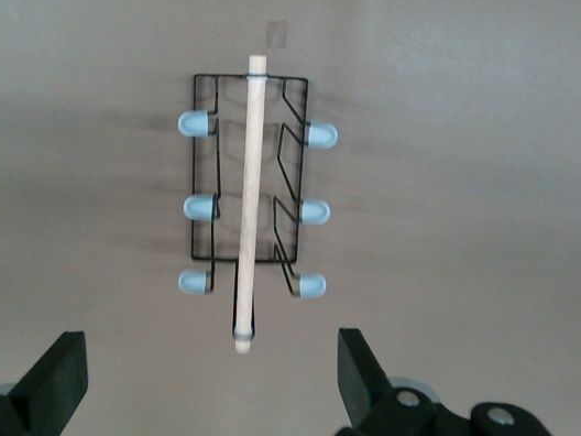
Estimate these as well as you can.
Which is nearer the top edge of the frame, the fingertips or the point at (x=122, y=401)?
the fingertips
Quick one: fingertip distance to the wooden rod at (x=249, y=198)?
~196 mm
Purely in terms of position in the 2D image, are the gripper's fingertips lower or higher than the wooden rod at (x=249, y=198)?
lower
